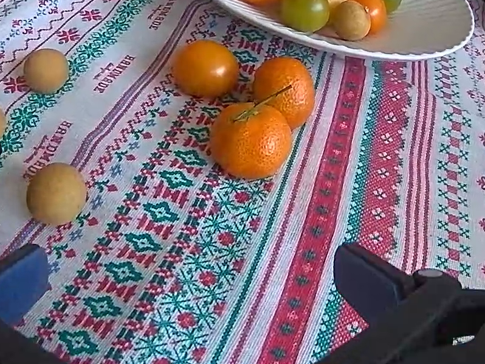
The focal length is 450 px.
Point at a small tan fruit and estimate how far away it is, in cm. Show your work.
Location: (57, 189)
Edge pixels: (56, 163), (56, 225)
Span in pixels = 225 - 163 = 62 px
Actual span ≈ 2.6 cm
Distance from the camera = focal length · actual span / span in pixels = 450 · 2.6 / 62 = 18.9 cm
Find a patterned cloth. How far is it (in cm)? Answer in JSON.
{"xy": [438, 164], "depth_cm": 22.5}
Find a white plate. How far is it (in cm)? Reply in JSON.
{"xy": [431, 24], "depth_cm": 27.7}
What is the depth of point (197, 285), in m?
0.176
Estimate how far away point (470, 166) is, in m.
0.222
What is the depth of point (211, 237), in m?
0.195
